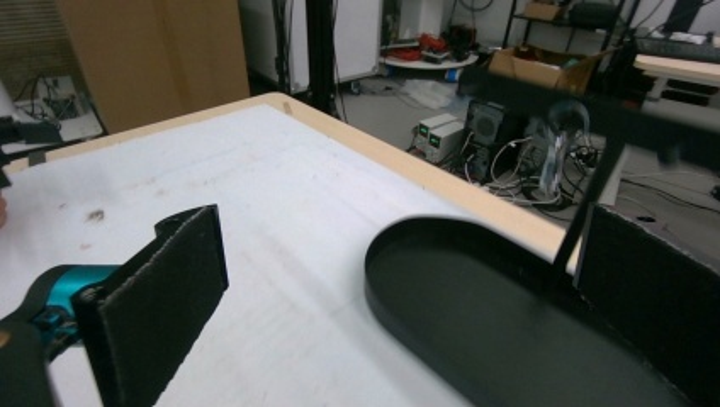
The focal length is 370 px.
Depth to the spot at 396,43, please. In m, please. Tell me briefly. Close to 3.0 m.
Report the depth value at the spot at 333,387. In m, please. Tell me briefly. About 0.3 m from the camera.
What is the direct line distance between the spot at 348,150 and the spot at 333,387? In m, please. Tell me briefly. Close to 0.4 m.
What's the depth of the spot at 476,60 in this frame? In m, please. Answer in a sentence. That's 2.9 m.
